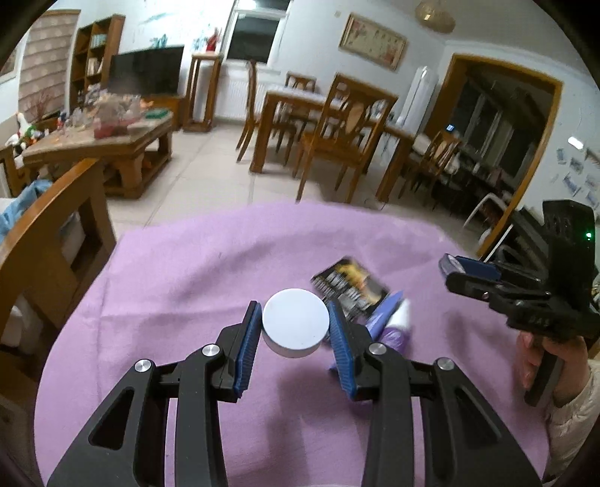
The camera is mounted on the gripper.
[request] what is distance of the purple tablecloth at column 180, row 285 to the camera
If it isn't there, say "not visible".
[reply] 159 mm.
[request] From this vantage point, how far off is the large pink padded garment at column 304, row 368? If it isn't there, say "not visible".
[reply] not visible
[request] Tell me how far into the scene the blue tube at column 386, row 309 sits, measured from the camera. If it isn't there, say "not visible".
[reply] 175 mm.
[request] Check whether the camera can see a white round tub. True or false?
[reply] True.
